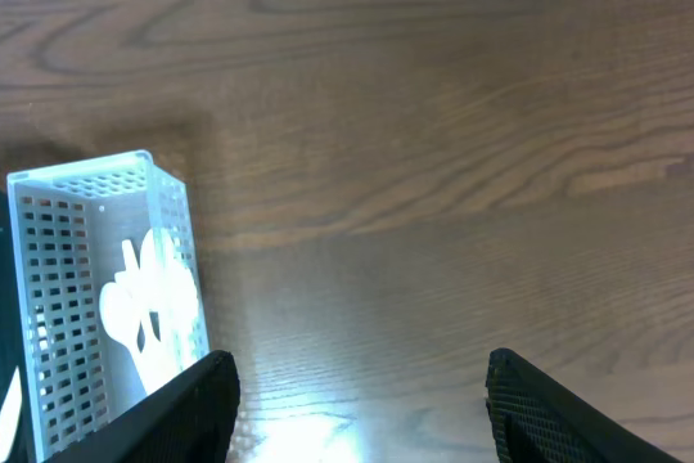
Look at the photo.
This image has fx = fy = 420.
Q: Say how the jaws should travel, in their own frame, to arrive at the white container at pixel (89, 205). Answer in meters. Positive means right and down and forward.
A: -0.272, 0.081, 0.319
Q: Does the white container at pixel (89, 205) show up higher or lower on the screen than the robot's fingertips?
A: Higher.
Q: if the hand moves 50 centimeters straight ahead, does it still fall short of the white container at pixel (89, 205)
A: No.
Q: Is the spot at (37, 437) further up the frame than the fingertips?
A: No.
